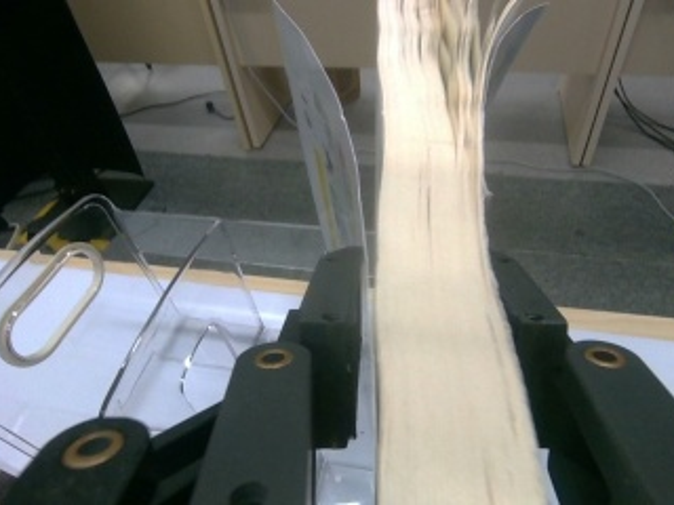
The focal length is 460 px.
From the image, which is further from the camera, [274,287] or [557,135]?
[557,135]

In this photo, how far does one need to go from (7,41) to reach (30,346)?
1.128 m

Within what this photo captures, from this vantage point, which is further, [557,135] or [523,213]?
[557,135]

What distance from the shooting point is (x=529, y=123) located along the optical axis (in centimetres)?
170.4

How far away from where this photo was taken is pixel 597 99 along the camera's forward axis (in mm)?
1325

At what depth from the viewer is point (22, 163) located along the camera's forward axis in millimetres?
1497

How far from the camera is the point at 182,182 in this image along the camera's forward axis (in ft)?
5.399

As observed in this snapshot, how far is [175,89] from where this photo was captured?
85.06 inches

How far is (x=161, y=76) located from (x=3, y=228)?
3.675 feet

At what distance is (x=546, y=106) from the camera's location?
1775mm

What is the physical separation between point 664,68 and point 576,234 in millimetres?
518

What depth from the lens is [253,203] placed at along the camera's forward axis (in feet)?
4.997

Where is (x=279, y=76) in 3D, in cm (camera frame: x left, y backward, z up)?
(21.3, -173.7, 65.9)

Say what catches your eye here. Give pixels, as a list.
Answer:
- page block (443, 316)

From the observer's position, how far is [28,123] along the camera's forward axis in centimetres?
132.5

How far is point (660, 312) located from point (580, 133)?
2.089 feet

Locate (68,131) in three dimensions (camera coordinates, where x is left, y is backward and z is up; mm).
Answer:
(768, -1373, 348)

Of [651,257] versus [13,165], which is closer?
[651,257]
